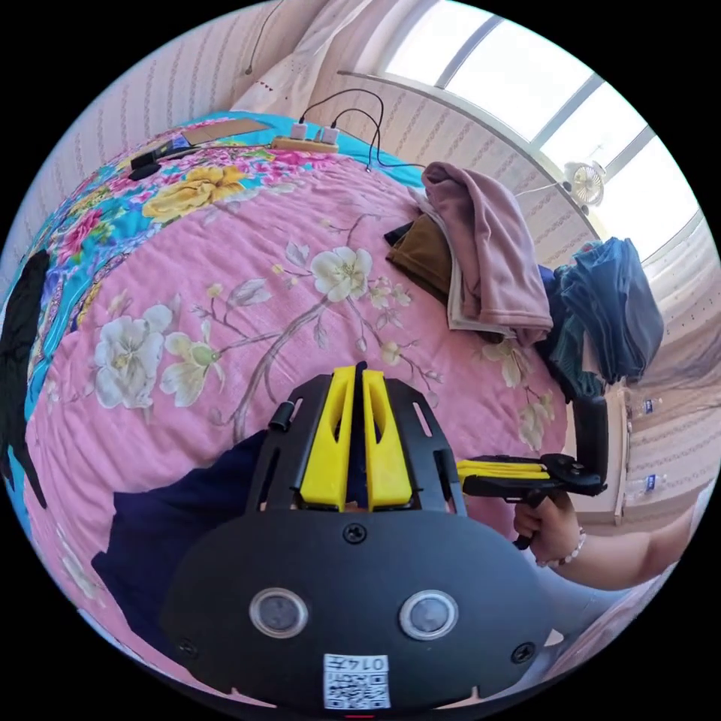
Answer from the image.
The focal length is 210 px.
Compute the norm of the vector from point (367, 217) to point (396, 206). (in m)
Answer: About 0.108 m.
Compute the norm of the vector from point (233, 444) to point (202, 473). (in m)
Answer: About 0.040 m.
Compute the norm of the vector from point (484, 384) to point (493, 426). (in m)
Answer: About 0.065 m.
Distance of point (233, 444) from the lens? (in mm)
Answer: 162 mm from the camera.
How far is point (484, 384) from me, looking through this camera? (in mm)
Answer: It's roughly 284 mm from the lens.
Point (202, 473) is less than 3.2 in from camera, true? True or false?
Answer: False
